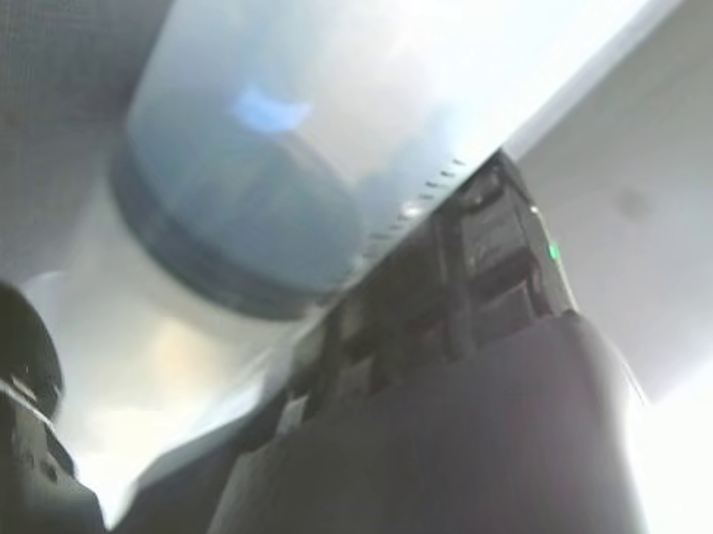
Q: Depth to the point at [622, 112], please. A rough figure will do. Answer in a sentence.
A: Measured from the camera, the point at [622, 112] is 442 millimeters away.
Q: How far does the point at [611, 302] lie from the point of view of this shot? A rough figure will do. Answer in a sentence.
A: In camera coordinates, the point at [611, 302] has a depth of 484 millimeters.
Q: What distance separates the point at [656, 222] from the camera? A rough figure will do. Answer in a sentence.
A: Seen from the camera, the point at [656, 222] lies at a depth of 453 millimeters.
Q: Compute the depth of the point at [688, 47] in camera coordinates. A rough figure will do. Answer in a sentence.
A: Looking through the camera, the point at [688, 47] is about 406 millimeters away.
Q: Order the point at [50, 153] and the point at [613, 254] by distance to the camera: which is closest? Answer in a sentence.
A: Depth-wise, of the point at [50, 153] and the point at [613, 254], the nearer is the point at [50, 153].
